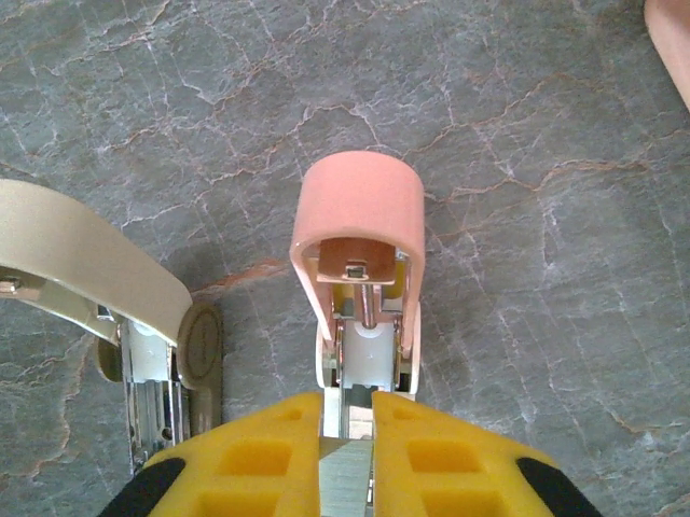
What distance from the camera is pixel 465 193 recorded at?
12.7 cm

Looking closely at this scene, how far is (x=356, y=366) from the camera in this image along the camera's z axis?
0.113 metres

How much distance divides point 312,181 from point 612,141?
10.0 cm

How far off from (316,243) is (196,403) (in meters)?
0.089

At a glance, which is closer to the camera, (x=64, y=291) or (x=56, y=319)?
(x=64, y=291)

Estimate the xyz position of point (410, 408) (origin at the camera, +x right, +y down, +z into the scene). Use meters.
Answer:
(0.012, 0.030, 0.082)

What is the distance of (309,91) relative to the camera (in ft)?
0.427

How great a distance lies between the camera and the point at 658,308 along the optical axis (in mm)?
123

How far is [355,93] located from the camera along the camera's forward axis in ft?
0.422

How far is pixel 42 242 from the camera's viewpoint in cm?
7.2

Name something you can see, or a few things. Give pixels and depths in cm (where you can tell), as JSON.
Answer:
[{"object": "dull grey staple strip", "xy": [345, 479]}, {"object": "open pink plastic mini stapler", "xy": [361, 242], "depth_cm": 6.8}]

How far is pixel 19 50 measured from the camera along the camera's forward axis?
0.461ft

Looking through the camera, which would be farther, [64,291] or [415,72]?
[415,72]

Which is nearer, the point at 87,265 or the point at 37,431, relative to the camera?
the point at 87,265

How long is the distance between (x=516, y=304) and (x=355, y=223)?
0.275ft

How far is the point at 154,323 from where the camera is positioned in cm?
10.3

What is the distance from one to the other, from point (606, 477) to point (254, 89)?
0.531 feet

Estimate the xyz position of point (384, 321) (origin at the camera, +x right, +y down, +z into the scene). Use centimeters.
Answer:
(0.9, 1.7, 10.9)
